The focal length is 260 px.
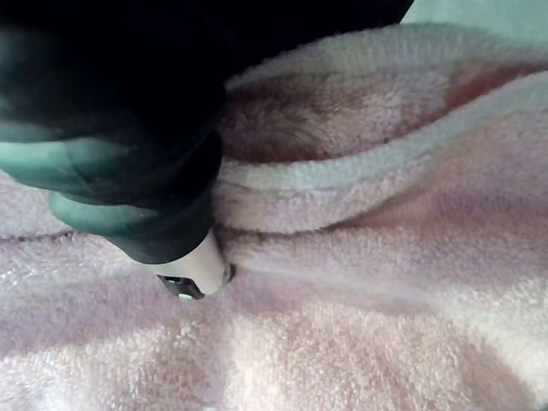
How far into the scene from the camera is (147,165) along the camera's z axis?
6.9 centimetres

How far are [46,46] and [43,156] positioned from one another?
20mm

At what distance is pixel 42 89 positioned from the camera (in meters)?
0.039

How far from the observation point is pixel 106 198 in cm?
6.9

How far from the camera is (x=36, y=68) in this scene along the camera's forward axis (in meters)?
0.039

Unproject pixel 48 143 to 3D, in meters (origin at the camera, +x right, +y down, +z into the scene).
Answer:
(-0.040, -0.013, 0.046)

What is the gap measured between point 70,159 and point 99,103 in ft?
0.049

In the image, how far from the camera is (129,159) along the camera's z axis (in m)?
0.067

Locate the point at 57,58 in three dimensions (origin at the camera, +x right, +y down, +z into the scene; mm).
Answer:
(-33, -24, 39)

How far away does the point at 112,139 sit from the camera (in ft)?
0.164

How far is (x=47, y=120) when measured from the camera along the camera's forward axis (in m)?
0.042

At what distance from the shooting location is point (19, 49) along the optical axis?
41 millimetres

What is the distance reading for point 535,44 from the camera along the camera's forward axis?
79 mm

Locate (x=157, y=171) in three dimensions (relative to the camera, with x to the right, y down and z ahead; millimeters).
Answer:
(-30, -12, 71)
